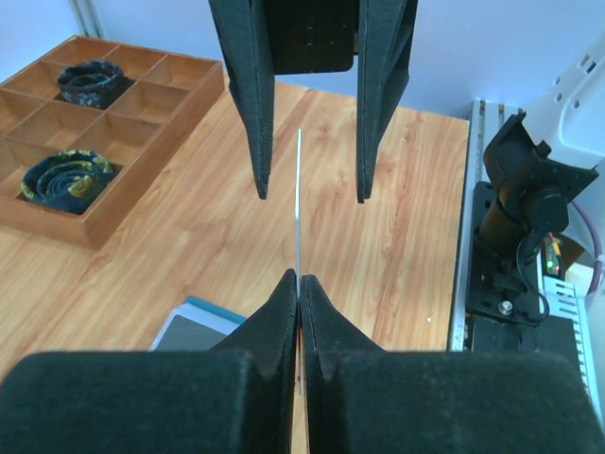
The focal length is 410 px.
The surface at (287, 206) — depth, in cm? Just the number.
49.5
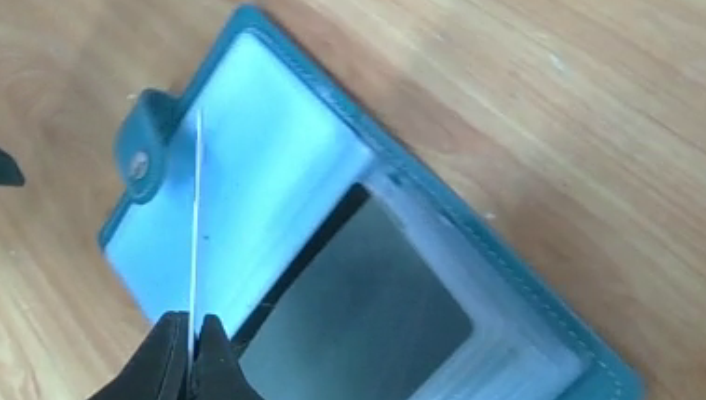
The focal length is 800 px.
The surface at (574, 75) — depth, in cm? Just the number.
20.3
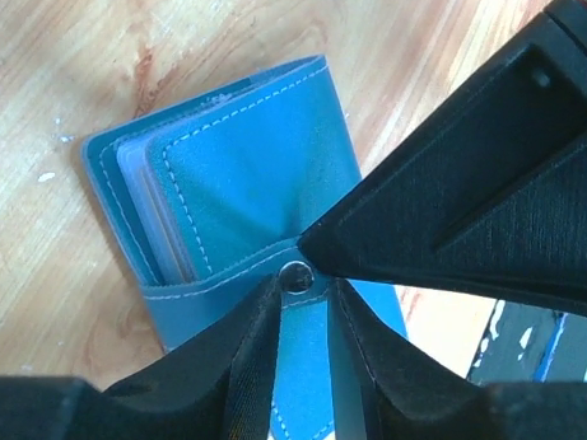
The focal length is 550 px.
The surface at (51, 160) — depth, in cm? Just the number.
13.8
